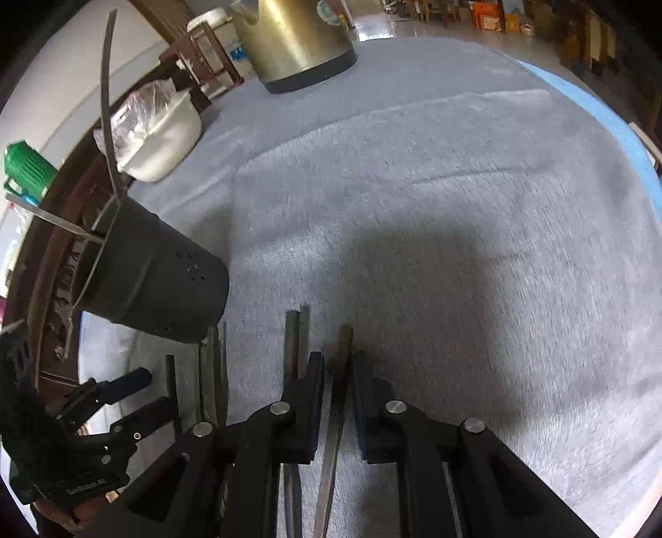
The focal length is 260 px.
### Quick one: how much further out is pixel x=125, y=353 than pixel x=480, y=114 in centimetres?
4.9

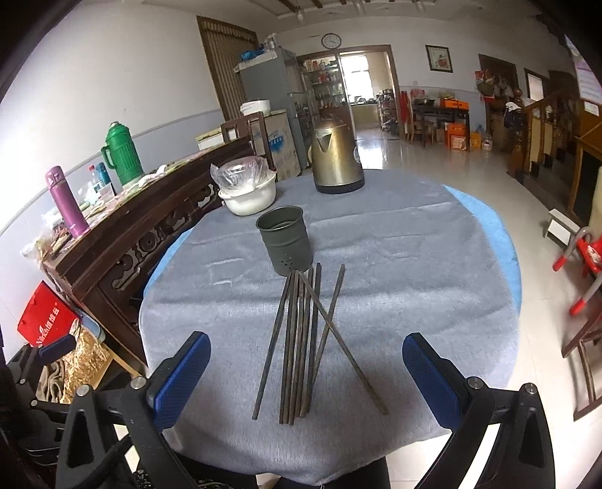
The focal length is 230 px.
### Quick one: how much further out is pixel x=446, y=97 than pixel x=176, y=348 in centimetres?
246.5

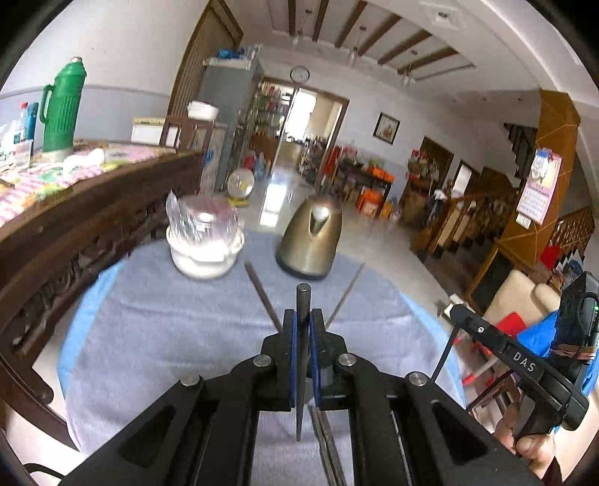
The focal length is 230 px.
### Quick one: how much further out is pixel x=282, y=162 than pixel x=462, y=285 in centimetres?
256.7

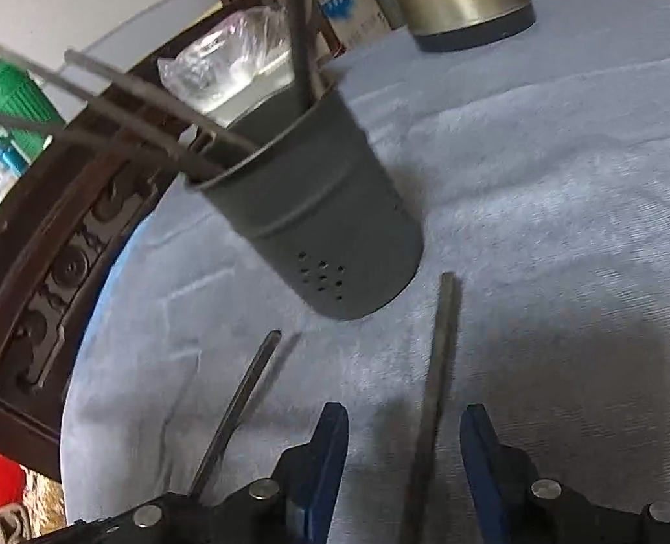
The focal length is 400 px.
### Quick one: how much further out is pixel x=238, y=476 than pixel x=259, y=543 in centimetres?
11.6

